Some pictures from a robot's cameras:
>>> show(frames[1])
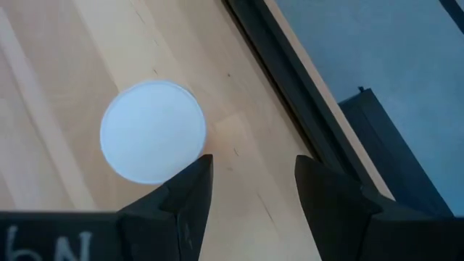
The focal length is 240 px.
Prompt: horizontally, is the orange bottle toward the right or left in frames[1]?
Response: left

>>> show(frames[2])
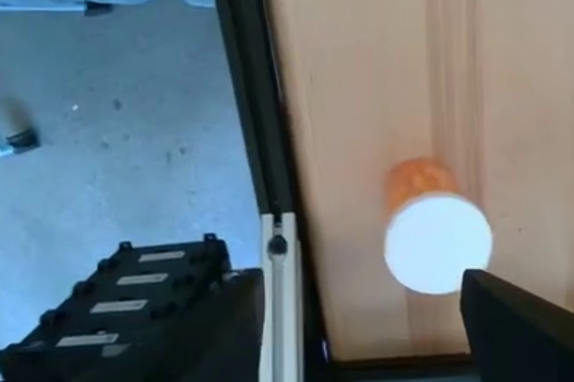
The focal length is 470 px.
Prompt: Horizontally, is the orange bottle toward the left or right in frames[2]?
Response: right

